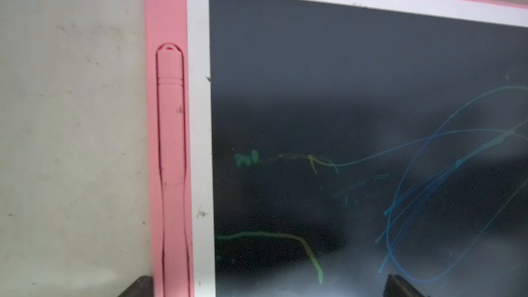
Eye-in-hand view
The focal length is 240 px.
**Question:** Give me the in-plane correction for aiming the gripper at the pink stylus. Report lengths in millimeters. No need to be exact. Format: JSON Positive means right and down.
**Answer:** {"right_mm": -36, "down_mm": -78}

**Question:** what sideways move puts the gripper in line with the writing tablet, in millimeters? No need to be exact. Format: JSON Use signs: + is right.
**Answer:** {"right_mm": 57}

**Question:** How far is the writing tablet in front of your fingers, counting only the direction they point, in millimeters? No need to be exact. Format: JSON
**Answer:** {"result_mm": 42}

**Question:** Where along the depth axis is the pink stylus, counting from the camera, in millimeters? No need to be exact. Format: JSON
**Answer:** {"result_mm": 89}

